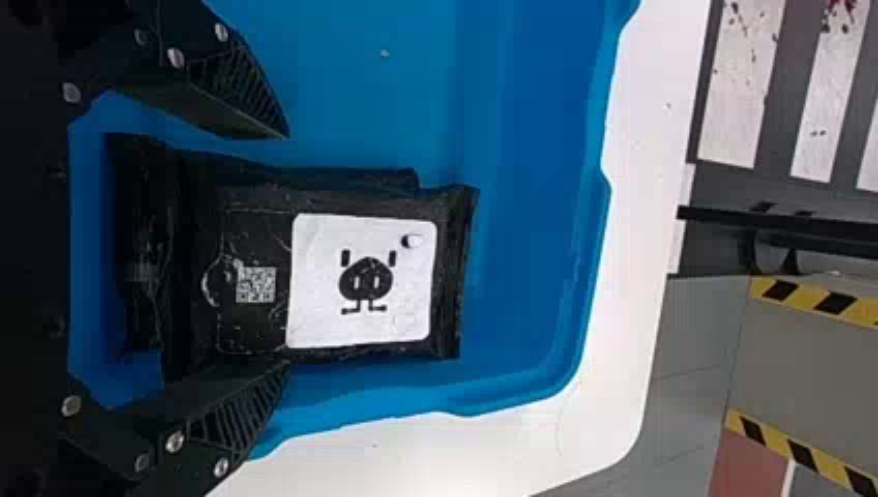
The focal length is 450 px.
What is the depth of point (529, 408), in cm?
34.3
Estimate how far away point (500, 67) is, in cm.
27.1
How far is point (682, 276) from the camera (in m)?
1.753
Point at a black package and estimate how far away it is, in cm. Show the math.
Location: (367, 232)
Edge pixels: (118, 253), (460, 291)
Apparent span = sqrt((460 - 118)**2 + (291 - 253)**2) = 344 px
True span ~ 15.3 cm
Depth = focal length * true span / apparent span = 450 * 15.3 / 344 = 20.0 cm
